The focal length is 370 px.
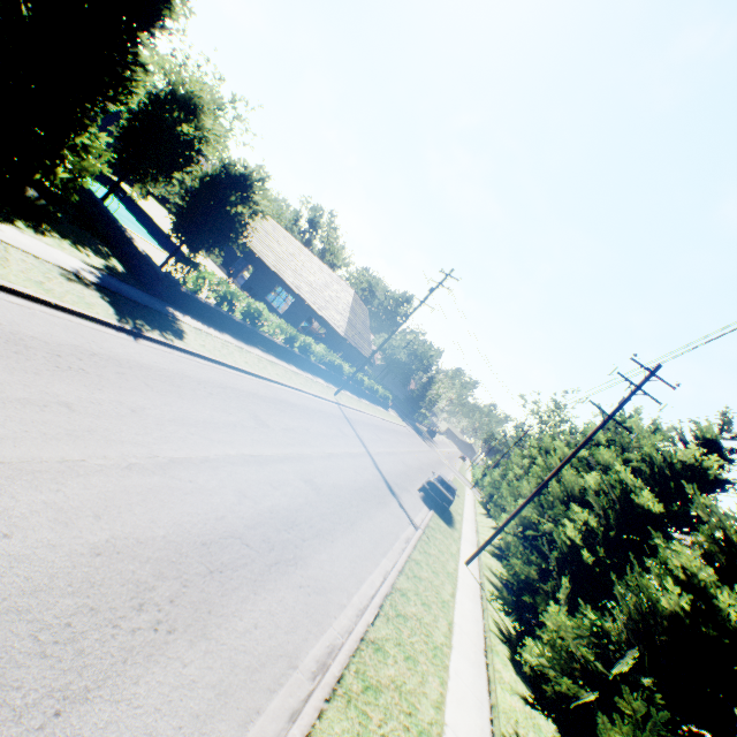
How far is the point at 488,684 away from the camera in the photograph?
29.0 ft

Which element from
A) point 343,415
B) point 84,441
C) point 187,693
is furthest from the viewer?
point 343,415

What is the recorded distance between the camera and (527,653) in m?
8.62

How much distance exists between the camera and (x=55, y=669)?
3.23m

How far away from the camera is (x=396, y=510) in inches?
596

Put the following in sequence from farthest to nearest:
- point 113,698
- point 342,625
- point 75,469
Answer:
point 342,625, point 75,469, point 113,698

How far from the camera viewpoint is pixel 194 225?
584 inches

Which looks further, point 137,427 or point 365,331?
point 365,331

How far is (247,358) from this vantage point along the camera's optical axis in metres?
16.1

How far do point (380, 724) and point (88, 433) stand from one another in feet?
20.2

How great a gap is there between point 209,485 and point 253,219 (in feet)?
41.5

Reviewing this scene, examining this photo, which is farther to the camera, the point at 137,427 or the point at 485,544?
the point at 485,544

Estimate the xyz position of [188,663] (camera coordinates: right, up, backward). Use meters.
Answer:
(-2.01, -3.30, -4.11)

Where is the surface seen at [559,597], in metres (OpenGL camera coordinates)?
(6.46, -7.74, -12.48)

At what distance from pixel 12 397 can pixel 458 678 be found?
9835mm

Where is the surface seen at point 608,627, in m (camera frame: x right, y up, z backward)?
(5.06, -5.45, -7.77)

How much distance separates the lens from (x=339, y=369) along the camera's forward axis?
31.5m

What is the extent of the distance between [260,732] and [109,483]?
3674 millimetres

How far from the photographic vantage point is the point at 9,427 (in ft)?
15.7

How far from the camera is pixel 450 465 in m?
56.9

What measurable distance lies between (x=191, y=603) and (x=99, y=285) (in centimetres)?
946

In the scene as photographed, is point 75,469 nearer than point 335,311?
Yes

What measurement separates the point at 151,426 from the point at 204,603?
142 inches
